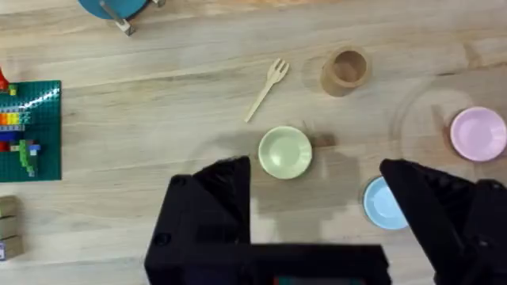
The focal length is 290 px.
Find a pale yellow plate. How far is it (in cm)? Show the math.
Location: (283, 146)
Edge pixels: (258, 152), (311, 152)
Apparent size = 311 - 258 = 53 px
Physical size ~ 7.9 cm
Depth = focal length * physical size / apparent size = 290 * 7.9 / 53 = 43.2 cm
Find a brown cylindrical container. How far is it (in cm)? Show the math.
Location: (347, 67)
Edge pixels: (333, 52), (355, 87)
Apparent size = sqrt((355 - 333)**2 + (87 - 52)**2) = 41 px
Physical size ~ 5.6 cm
Depth = focal length * physical size / apparent size = 290 * 5.6 / 41 = 39.6 cm
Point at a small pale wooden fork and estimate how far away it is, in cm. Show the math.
Location: (279, 70)
Edge pixels: (244, 120), (284, 61)
Apparent size = sqrt((284 - 244)**2 + (120 - 61)**2) = 71 px
Physical size ~ 11.0 cm
Depth = focal length * physical size / apparent size = 290 * 11.0 / 71 = 44.9 cm
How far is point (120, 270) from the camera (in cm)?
44.4
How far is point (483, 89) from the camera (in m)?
0.433
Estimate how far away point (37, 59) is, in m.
0.469
